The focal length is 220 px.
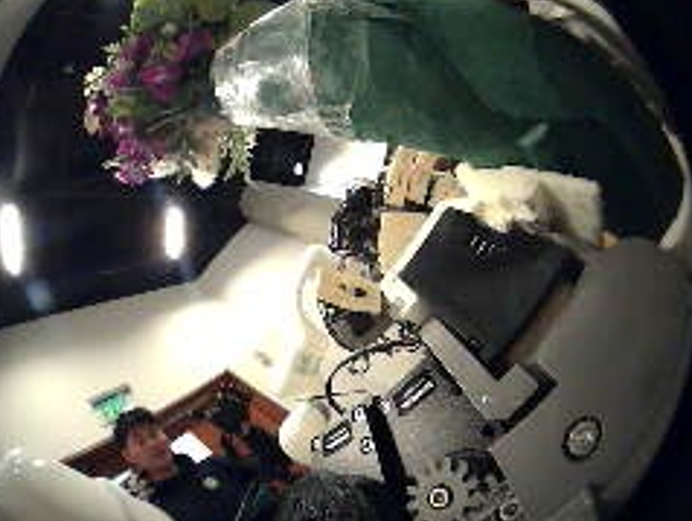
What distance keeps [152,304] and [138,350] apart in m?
0.720

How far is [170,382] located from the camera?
1.187m

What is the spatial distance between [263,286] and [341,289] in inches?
99.44

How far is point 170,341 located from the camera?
1.509 m

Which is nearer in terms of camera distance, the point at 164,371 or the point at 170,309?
the point at 164,371

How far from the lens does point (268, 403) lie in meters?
1.594

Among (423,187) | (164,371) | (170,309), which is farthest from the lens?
(170,309)

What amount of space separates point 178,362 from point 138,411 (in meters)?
1.126

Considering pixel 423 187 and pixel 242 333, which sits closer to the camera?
pixel 423 187

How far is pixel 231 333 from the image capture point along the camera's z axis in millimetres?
1937

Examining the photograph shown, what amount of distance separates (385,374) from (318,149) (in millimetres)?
3916

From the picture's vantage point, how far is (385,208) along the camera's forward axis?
0.644 ft

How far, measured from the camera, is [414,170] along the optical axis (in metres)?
0.185

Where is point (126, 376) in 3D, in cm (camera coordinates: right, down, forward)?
(-162.5, 91.4, 100.1)

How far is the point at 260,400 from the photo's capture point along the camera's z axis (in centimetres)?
160.8

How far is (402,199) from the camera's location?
193 millimetres

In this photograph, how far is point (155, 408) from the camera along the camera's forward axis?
3.115ft

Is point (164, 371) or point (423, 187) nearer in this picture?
point (423, 187)

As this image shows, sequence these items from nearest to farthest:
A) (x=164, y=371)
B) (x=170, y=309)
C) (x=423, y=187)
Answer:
(x=423, y=187) < (x=164, y=371) < (x=170, y=309)

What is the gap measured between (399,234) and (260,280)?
259.1 cm

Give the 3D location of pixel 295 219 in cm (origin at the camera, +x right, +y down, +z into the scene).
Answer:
(-68.9, -56.9, 296.2)

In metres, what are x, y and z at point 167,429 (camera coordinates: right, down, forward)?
(-1.103, 1.127, 0.878)

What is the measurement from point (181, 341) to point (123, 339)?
579 mm
